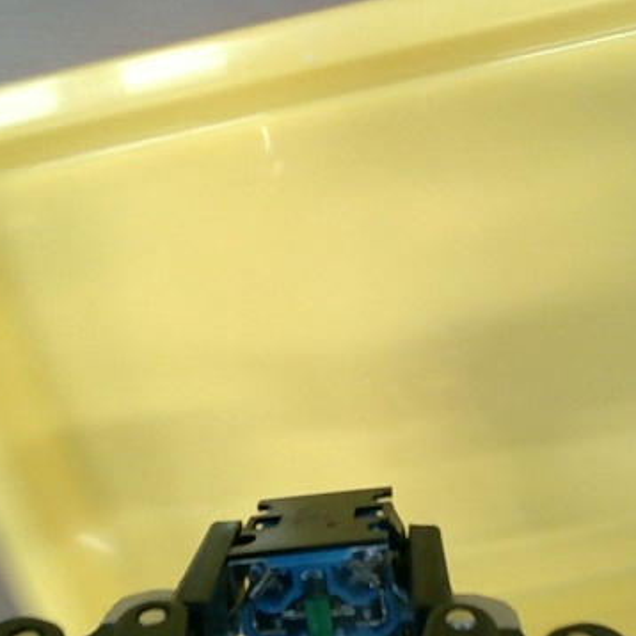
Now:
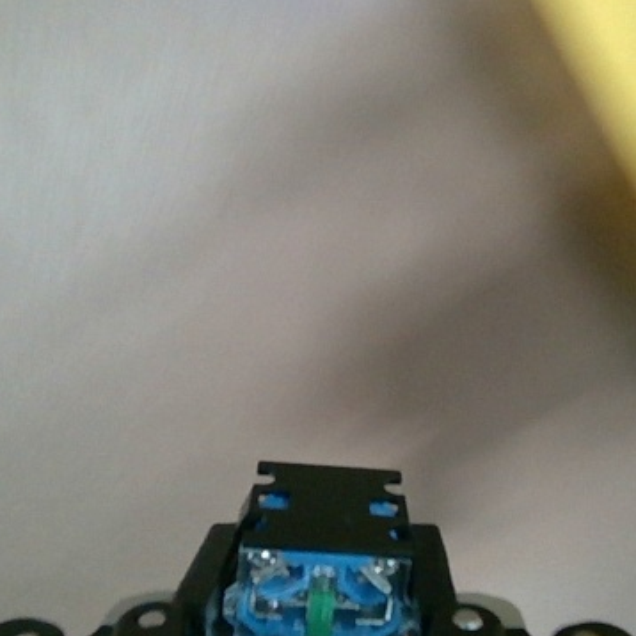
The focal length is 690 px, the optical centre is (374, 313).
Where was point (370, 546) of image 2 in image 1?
moved
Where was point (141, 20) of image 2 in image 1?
out of view
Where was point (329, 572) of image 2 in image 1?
moved
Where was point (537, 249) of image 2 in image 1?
out of view
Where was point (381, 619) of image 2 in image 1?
moved
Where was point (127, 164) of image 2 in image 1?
out of view
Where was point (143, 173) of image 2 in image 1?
out of view
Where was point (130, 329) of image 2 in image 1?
out of view
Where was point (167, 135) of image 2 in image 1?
out of view
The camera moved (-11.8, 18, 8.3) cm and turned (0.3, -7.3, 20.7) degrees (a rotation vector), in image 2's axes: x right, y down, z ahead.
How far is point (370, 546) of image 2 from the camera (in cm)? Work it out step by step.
Match in image 1: it moved, so can't triangulate
Depth: about 12.7 cm
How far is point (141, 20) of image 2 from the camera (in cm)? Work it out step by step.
Match in image 1: out of view, so can't triangulate
Depth: about 18.8 cm
